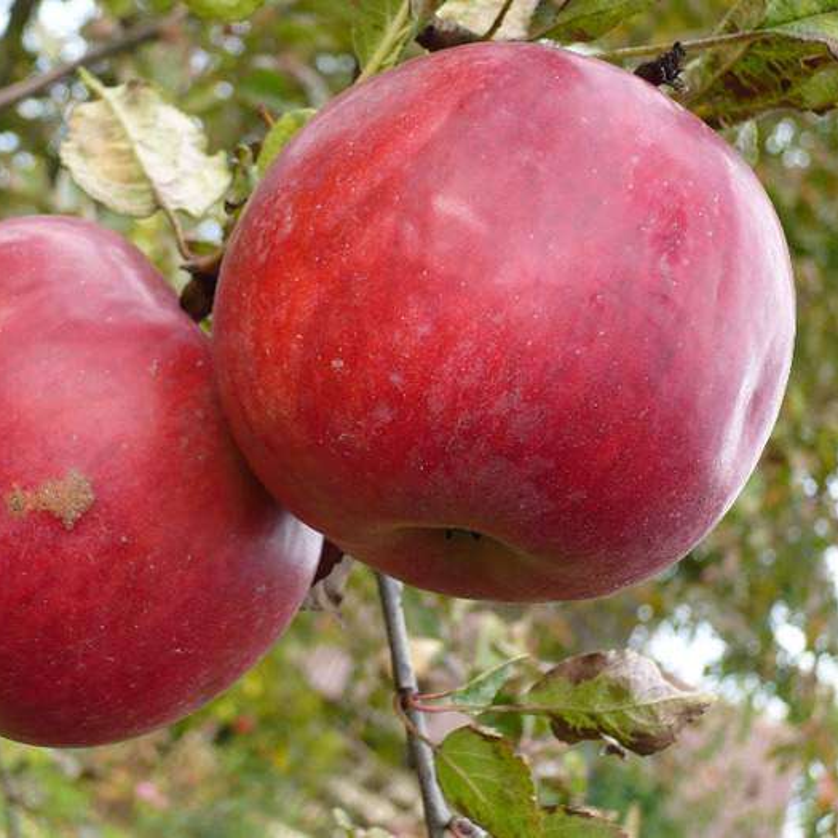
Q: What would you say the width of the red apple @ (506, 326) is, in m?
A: about 0.082m
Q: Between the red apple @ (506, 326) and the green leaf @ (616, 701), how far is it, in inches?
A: about 3.4in
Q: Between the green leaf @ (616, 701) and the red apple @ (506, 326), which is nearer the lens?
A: the red apple
